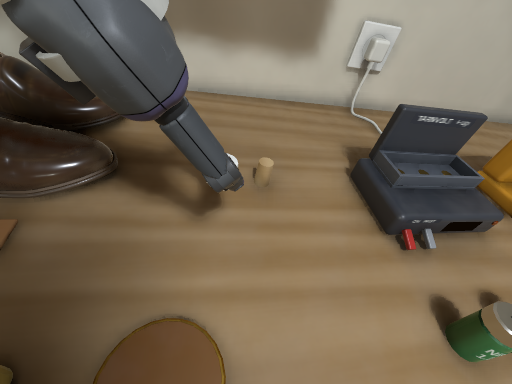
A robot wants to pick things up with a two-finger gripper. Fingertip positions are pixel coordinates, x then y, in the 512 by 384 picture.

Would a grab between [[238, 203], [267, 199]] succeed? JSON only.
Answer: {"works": false, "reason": "misses"}

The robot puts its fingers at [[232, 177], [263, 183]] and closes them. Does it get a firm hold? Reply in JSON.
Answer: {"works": false, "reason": "finger_hits_object"}

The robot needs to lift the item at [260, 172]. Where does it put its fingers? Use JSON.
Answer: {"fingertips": [[247, 174], [277, 182]]}

